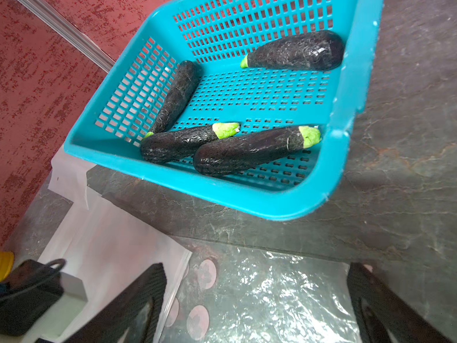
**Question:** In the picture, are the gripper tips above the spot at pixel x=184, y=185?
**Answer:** No.

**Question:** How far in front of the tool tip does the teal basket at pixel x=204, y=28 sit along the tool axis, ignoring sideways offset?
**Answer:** About 31.1 centimeters along the axis.

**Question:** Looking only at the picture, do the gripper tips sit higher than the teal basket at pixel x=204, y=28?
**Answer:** No.

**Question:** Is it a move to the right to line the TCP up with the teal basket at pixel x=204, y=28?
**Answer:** No

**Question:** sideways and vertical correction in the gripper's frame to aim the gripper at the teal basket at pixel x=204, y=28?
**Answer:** You'd move 8.6 centimeters left and 13.1 centimeters up.

